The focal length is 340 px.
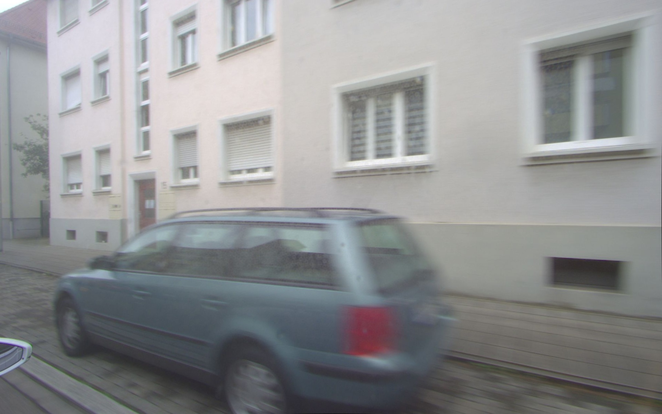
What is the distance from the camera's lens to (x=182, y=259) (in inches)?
113

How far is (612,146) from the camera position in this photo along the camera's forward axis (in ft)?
14.6

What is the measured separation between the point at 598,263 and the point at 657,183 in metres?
1.13

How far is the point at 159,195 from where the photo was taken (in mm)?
10066

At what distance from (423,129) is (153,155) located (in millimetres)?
8431

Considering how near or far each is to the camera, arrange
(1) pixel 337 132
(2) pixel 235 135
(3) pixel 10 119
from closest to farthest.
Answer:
1. (1) pixel 337 132
2. (2) pixel 235 135
3. (3) pixel 10 119

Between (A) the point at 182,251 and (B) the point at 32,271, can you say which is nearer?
(A) the point at 182,251

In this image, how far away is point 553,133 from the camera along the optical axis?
483 centimetres

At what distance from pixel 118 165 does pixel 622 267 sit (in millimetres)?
13053

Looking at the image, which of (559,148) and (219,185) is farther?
(219,185)

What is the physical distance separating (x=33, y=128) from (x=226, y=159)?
17.2m

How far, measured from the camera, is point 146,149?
11749mm

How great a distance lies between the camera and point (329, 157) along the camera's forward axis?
6434 mm

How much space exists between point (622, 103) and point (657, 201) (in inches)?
50.8

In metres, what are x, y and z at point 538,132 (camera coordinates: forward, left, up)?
(4.82, -2.94, 1.11)

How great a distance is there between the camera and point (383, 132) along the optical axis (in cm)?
620

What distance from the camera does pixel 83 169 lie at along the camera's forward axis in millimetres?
12950

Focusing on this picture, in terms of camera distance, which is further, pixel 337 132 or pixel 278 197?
pixel 278 197

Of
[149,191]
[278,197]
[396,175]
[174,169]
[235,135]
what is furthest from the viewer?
[149,191]

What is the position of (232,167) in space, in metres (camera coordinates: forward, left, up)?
(8.69, 2.53, 1.13)

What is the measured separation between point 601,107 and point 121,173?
12514 mm

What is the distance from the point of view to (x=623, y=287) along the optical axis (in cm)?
431

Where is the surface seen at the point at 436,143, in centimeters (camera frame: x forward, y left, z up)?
(542, -168, 107)
